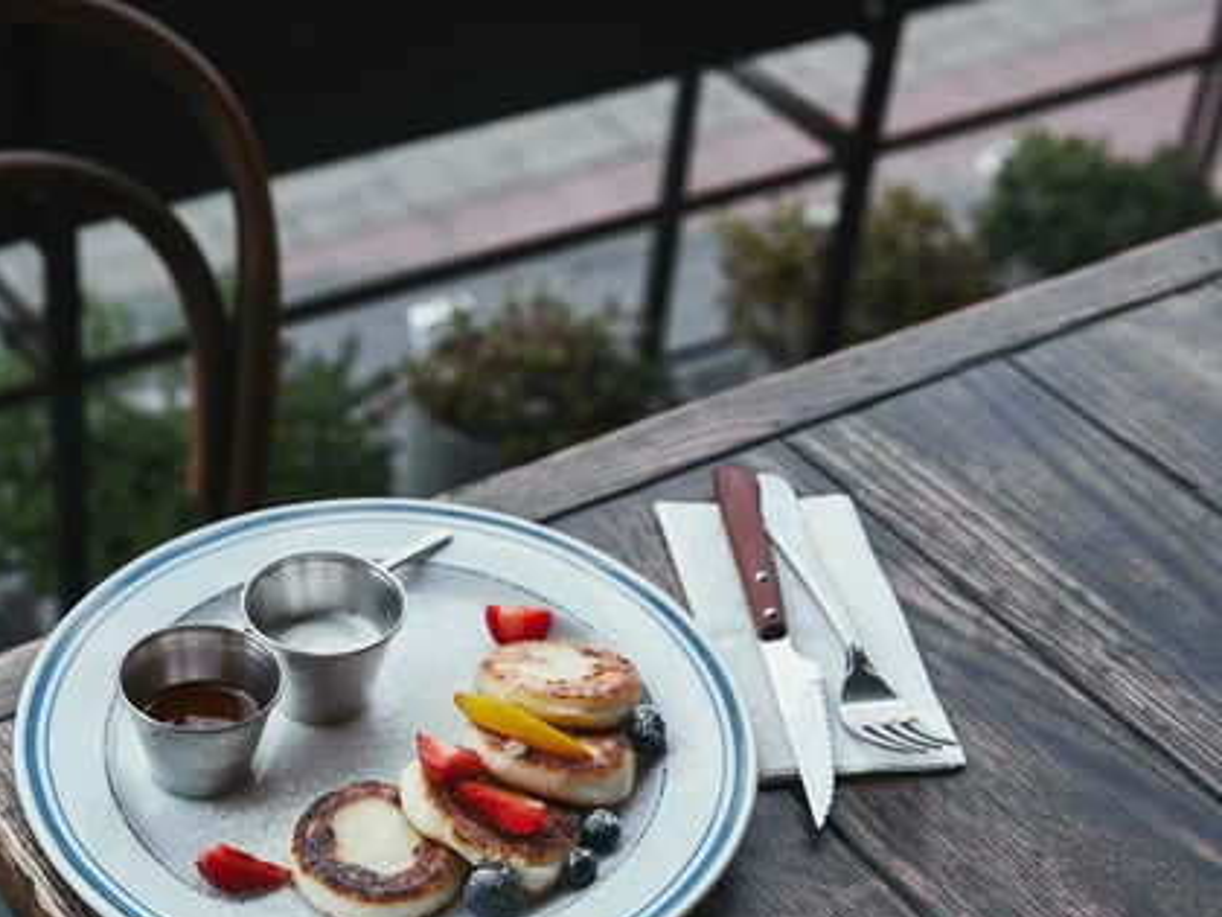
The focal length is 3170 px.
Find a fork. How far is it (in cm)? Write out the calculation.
Pixel: (862, 676)
Edge pixels: (763, 478), (906, 752)
Size in pixels = √((906 − 763)² + (752 − 478)²) = 309 px
Actual size ≈ 12.7 cm
Distance from the camera = focal length × actual size ÷ size in pixels = 3170 × 12.7 ÷ 309 = 130.3 cm
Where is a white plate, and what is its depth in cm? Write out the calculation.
Pixel: (301, 764)
Edge pixels: (16, 769), (755, 758)
Size in pixels = √((755 − 16)² + (769 − 758)²) = 739 px
Actual size ≈ 29.3 cm
Distance from the camera = focal length × actual size ÷ size in pixels = 3170 × 29.3 ÷ 739 = 125.7 cm
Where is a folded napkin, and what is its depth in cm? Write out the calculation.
Pixel: (807, 630)
Edge pixels: (682, 502), (944, 769)
Size in pixels = √((944 − 682)² + (769 − 502)²) = 374 px
Actual size ≈ 16.2 cm
Distance from the camera = focal length × actual size ÷ size in pixels = 3170 × 16.2 ÷ 374 = 137.3 cm
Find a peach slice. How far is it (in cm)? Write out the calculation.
Pixel: (519, 726)
Edge pixels: (452, 697), (589, 758)
Size in pixels = √((589 − 452)² + (758 − 697)²) = 150 px
Actual size ≈ 5.9 cm
Distance from the camera = focal length × actual size ÷ size in pixels = 3170 × 5.9 ÷ 150 = 124.7 cm
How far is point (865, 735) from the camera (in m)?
1.298
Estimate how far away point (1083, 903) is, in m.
1.242
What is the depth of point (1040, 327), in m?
1.551
